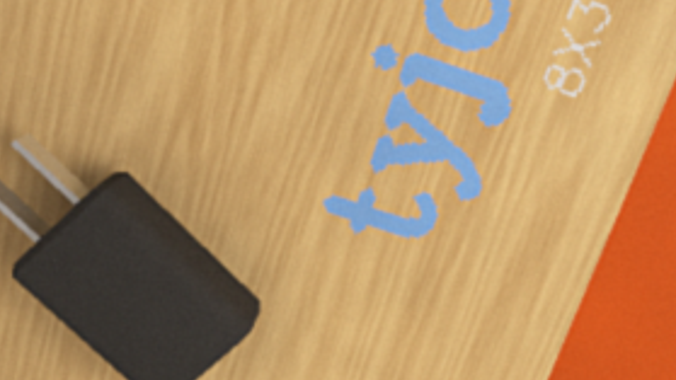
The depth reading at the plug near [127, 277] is 7 inches.
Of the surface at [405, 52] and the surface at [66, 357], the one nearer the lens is the surface at [405, 52].
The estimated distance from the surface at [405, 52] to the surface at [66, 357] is 4 inches.
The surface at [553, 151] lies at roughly 7 inches from the camera.
